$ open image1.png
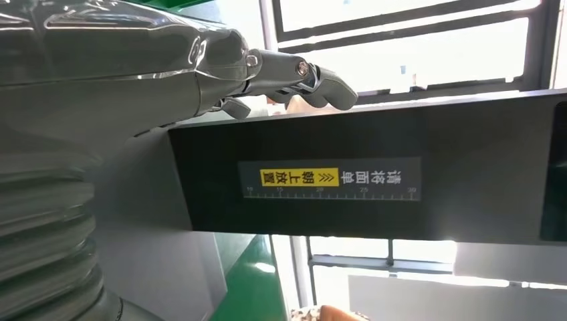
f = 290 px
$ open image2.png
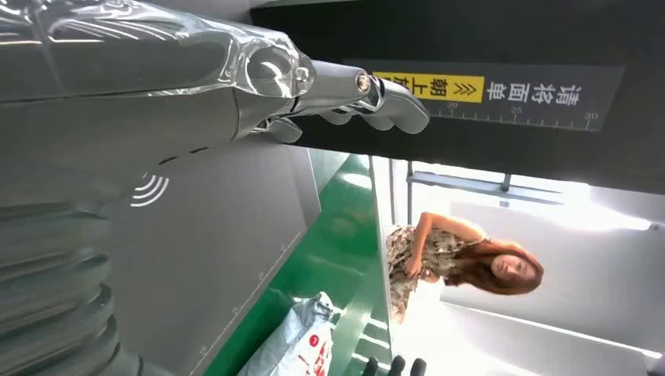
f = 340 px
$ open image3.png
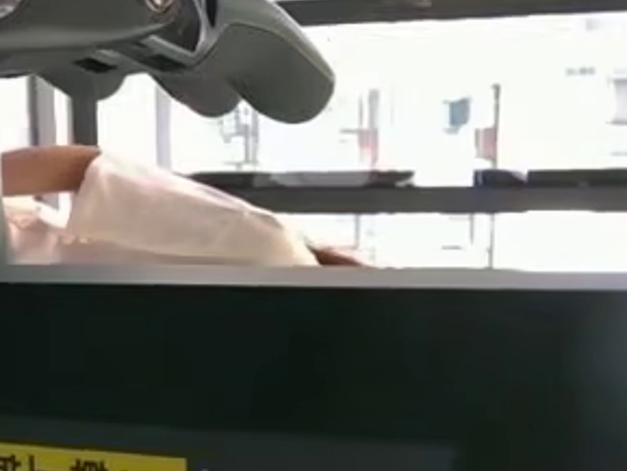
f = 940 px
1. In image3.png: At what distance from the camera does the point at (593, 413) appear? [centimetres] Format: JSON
{"value_cm": 28}
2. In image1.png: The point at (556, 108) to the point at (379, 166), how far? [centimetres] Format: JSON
{"value_cm": 14}
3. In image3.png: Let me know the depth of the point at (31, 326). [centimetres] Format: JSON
{"value_cm": 30}
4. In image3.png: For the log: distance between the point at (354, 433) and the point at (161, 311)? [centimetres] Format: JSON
{"value_cm": 7}
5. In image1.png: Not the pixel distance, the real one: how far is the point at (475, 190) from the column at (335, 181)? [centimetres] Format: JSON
{"value_cm": 13}
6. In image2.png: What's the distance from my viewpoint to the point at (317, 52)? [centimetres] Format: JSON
{"value_cm": 30}
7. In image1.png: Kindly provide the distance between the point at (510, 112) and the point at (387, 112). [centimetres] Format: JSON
{"value_cm": 10}
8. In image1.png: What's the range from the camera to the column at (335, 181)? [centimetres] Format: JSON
{"value_cm": 31}
